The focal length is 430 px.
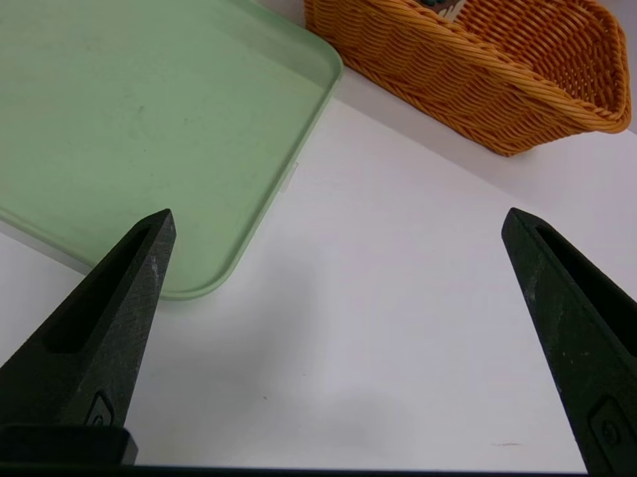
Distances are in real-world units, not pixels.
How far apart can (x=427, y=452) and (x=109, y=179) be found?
24.4 centimetres

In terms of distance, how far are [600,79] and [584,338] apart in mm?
379

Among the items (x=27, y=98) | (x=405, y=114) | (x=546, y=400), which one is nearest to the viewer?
(x=27, y=98)

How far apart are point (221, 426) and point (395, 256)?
0.158 metres

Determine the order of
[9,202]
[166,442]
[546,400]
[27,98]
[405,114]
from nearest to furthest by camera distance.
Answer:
[166,442]
[9,202]
[27,98]
[546,400]
[405,114]

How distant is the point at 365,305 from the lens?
0.901 ft

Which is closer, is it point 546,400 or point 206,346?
point 206,346

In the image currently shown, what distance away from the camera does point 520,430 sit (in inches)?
10.62

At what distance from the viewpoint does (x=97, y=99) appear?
0.911 ft

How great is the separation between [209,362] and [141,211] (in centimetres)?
9.8

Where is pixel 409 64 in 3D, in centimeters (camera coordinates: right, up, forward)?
(7.3, 14.2, 35.4)

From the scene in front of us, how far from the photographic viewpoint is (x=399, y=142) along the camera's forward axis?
1.181 feet

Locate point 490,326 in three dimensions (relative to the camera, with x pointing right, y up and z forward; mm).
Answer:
(118, -61, 301)

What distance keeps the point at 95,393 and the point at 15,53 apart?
29.9cm

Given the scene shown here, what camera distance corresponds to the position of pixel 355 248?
293 mm

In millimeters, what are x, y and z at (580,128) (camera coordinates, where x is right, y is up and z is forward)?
(193, 82, 325)

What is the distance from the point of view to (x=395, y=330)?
273mm

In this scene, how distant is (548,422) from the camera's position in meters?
0.280

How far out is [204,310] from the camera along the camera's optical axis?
0.238 m

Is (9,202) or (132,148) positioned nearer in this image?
(9,202)

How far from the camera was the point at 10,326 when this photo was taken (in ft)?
0.658

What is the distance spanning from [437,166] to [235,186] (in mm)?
175

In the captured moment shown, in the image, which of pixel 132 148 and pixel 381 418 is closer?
pixel 381 418
